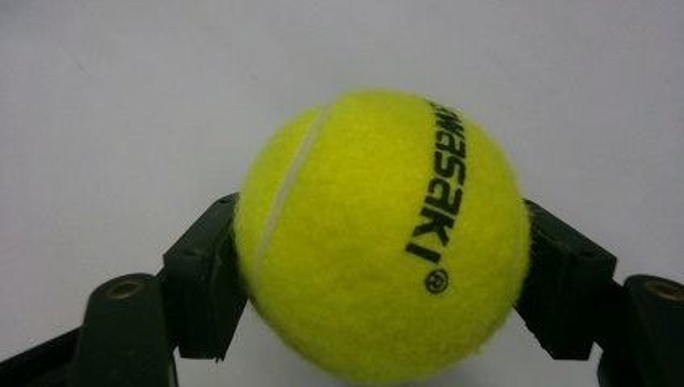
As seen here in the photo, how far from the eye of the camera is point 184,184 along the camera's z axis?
16.0 cm

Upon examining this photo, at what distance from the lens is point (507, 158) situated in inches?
6.50

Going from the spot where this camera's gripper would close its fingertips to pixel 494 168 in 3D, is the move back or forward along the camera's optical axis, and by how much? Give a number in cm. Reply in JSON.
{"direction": "back", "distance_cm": 4.4}

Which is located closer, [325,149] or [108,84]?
[325,149]

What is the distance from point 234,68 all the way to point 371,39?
0.244 feet

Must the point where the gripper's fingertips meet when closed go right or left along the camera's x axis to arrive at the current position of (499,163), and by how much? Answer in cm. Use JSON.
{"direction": "right", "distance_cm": 2.3}

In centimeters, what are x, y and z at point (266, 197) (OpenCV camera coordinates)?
(-1.4, 0.1, 6.6)

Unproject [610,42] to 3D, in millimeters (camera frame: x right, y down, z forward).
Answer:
(147, -83, 189)

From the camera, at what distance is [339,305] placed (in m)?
0.062

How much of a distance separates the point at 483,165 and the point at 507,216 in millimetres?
11

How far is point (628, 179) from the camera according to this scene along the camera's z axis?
0.163m

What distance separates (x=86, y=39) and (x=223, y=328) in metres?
0.196

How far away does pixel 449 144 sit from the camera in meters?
0.066

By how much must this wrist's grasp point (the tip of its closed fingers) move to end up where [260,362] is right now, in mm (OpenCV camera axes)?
(-40, 57, 23)

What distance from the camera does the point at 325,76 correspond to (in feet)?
0.590

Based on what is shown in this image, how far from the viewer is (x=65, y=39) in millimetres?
187

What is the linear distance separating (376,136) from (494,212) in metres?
0.026

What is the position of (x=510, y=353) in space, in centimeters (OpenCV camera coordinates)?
(6.7, 6.3, 13.6)

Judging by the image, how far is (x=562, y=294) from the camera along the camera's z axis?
72 mm

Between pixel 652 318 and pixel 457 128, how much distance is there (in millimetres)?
46

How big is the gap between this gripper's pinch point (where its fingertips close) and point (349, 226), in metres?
0.053

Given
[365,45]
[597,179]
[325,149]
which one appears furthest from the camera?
[365,45]

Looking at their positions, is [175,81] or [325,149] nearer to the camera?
[325,149]

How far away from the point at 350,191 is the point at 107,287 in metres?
0.049

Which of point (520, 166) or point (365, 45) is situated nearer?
point (520, 166)

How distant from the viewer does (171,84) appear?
0.584ft

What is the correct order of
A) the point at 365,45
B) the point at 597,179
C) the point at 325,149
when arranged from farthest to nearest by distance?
the point at 365,45 > the point at 597,179 > the point at 325,149
